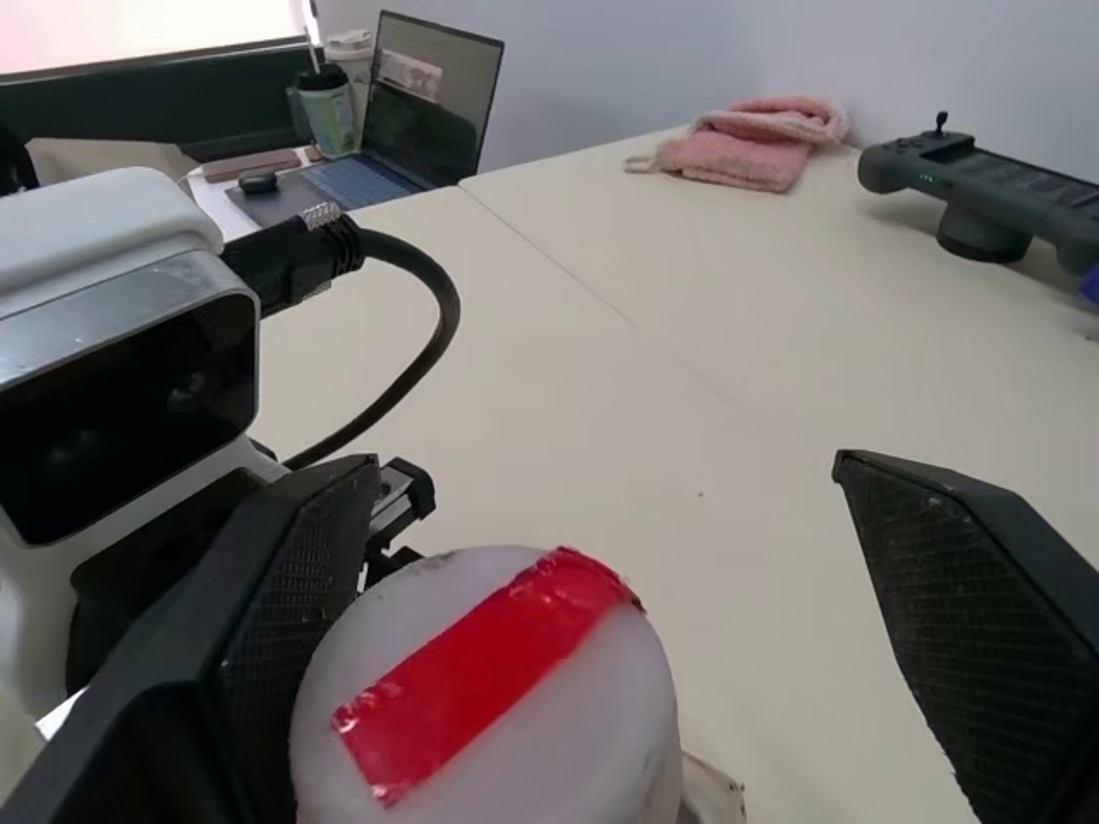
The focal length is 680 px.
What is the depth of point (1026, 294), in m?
0.473
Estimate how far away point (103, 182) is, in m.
0.105
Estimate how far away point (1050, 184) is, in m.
0.481
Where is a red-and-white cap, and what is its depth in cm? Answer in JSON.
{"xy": [490, 704], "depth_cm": 6.7}
